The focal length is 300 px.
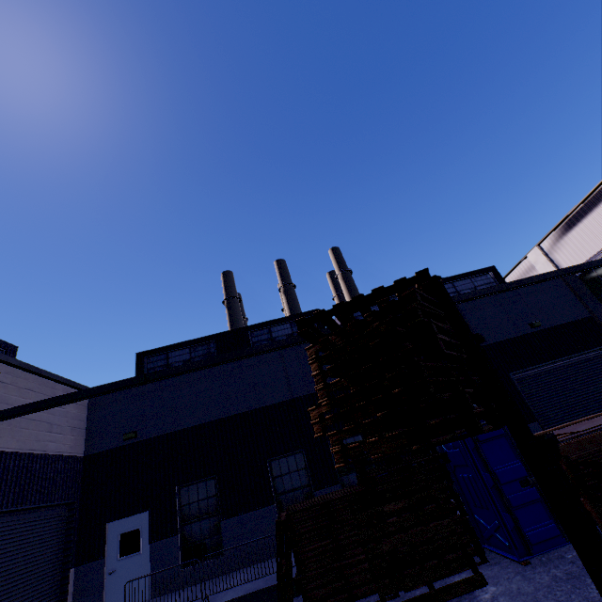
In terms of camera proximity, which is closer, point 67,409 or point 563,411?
point 67,409

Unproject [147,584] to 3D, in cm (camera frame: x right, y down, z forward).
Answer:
(-517, 952, 1011)

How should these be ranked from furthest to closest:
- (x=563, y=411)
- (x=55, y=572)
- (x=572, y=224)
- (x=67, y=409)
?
(x=572, y=224)
(x=563, y=411)
(x=67, y=409)
(x=55, y=572)

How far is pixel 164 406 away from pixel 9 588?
239 inches

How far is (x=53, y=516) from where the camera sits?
10133 mm

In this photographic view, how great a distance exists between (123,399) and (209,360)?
8.26 metres

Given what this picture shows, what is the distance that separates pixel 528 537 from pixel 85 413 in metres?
15.1

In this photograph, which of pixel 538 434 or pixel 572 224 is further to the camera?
pixel 572 224

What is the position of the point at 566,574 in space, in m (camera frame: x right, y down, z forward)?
(4.52, 4.65, 5.12)

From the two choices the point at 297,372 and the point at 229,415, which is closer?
the point at 229,415

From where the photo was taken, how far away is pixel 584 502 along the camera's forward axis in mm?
6062

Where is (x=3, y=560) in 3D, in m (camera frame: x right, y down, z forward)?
(-8.16, 7.10, 8.25)

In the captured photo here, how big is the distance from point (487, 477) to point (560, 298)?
12941 millimetres

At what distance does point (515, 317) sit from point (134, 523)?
60.4 ft

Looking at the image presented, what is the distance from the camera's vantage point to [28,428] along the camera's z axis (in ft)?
32.1

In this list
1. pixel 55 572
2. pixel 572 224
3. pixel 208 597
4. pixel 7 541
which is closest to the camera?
pixel 208 597

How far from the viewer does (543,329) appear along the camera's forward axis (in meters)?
14.3

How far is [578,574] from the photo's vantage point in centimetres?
502

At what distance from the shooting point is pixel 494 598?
5066mm

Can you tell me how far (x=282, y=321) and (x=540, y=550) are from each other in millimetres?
13948

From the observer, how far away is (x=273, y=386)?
13.2 m

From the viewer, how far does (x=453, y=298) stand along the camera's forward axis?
8172mm

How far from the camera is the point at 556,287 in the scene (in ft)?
50.6
